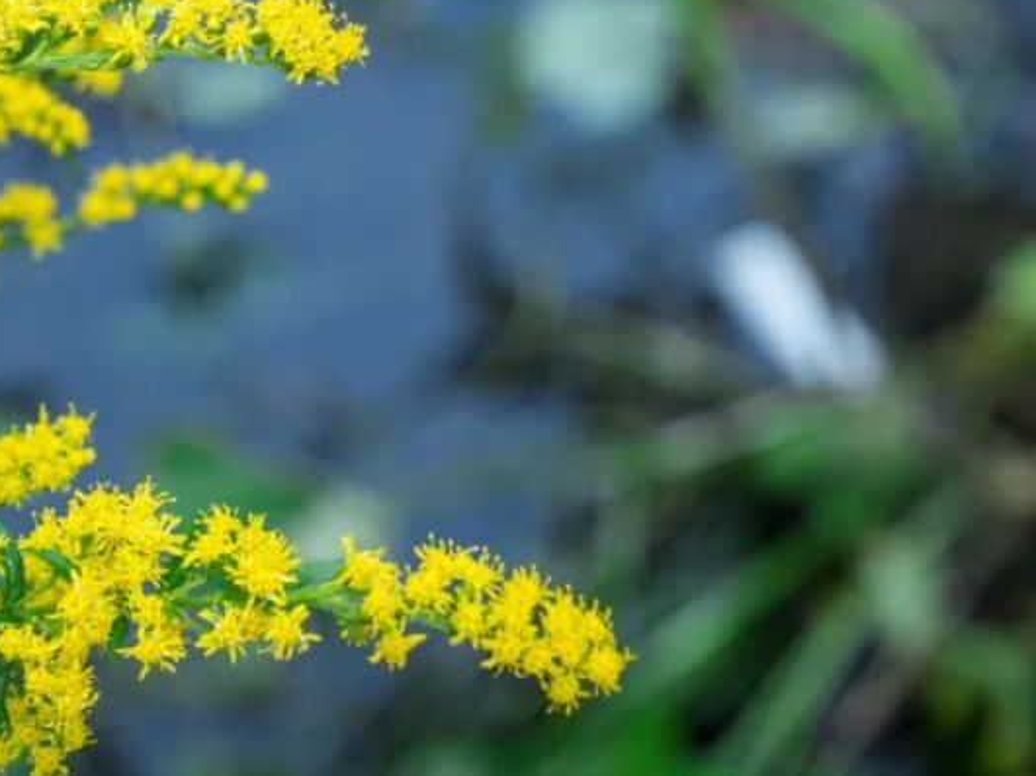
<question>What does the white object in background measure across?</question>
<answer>0.04m</answer>
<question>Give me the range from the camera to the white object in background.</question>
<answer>1.59m</answer>
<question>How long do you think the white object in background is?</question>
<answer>0.10m</answer>
